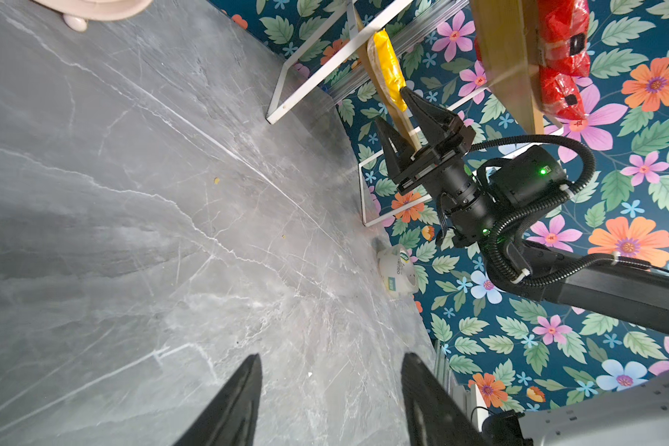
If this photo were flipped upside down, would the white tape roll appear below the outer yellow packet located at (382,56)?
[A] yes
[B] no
B
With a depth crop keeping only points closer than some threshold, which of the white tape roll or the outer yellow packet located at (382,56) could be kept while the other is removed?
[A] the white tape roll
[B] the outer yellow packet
B
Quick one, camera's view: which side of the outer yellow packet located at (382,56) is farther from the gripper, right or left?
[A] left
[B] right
B
